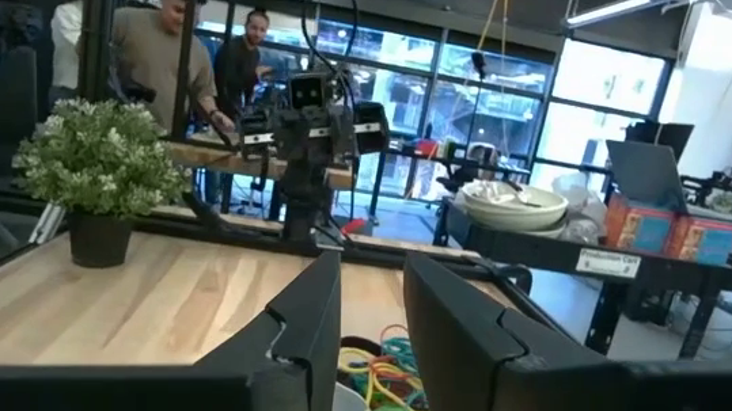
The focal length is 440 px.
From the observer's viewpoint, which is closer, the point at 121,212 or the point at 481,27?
the point at 121,212

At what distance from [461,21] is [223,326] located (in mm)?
4445

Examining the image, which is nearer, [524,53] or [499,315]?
[499,315]

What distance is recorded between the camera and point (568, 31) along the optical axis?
4444 mm

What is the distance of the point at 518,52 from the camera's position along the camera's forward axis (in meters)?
4.49

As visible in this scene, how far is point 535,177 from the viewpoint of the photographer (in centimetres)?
479.8

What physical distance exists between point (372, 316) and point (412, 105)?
4.12 metres

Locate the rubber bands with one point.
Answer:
(385, 375)

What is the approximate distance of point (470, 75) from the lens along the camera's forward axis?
14.710 ft

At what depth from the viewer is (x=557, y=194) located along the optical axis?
4.676ft

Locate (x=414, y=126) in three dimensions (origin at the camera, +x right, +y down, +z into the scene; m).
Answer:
(0.493, -0.807, 4.558)

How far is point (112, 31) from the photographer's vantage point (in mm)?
652

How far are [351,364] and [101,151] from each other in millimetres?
377

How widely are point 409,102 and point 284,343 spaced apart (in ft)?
15.06

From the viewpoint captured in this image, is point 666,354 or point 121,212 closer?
point 121,212

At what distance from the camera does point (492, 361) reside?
6.4cm

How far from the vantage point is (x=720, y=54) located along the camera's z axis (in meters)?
4.24

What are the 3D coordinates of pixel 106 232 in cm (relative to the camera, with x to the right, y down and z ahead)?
(-33.3, 3.5, 54.5)
